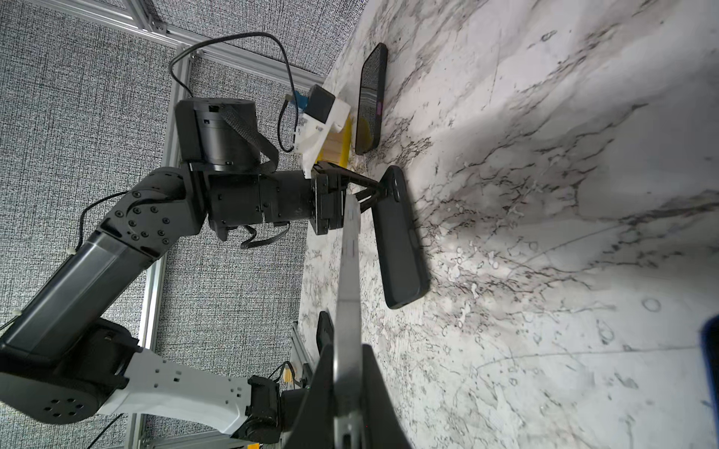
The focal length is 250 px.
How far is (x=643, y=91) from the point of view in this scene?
4.64 inches

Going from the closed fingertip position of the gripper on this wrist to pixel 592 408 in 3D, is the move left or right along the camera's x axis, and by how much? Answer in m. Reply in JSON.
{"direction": "right", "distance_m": 0.120}

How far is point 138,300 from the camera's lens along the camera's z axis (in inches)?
26.17

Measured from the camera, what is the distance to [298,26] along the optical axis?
62.4 centimetres

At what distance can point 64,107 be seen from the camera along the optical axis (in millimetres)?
613

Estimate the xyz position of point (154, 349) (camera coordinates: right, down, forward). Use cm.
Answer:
(-52.1, 33.5, 67.0)

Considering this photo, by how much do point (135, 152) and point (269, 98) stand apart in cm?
38.9

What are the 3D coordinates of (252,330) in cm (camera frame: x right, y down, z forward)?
(-29.6, 32.7, 76.8)

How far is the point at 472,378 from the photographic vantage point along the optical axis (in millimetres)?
185

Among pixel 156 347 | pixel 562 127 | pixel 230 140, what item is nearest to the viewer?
pixel 562 127

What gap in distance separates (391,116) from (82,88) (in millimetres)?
796

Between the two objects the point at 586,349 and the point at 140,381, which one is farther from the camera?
the point at 140,381

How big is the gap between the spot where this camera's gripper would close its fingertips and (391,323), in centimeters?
21.4

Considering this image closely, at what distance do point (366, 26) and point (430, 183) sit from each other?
0.383 m

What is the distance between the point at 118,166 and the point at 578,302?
2.967ft

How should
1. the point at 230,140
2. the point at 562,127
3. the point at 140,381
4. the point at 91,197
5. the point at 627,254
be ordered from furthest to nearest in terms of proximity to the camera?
the point at 91,197 > the point at 140,381 > the point at 230,140 > the point at 562,127 > the point at 627,254

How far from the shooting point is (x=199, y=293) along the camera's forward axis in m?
0.718

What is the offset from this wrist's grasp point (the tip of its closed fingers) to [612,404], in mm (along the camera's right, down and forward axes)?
(123, 32, 22)

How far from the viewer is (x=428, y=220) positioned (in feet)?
0.819

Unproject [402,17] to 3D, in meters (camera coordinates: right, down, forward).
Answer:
(0.074, -0.257, 0.347)

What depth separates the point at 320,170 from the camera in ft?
0.905

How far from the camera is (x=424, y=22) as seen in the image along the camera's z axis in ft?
0.967

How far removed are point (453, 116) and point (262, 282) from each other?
71.3 cm

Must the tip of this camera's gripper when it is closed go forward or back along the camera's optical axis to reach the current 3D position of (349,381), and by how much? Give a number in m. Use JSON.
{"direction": "back", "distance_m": 0.025}

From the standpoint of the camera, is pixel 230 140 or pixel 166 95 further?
pixel 166 95

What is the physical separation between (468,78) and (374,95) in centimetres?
18.1

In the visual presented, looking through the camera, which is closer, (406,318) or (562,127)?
(562,127)
